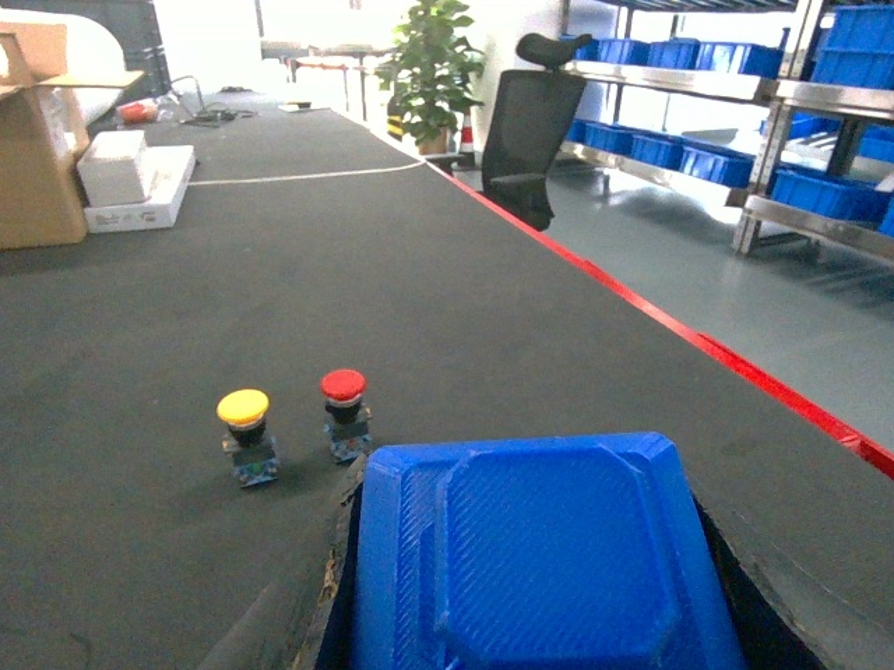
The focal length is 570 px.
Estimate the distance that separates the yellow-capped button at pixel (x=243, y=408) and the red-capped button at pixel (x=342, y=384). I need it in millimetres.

79

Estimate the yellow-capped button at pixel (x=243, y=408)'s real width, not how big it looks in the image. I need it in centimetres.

3.9

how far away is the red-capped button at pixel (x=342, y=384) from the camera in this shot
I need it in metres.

0.473

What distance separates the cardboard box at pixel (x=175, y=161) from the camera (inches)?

51.9

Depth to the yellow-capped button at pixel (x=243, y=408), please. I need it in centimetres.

44.5

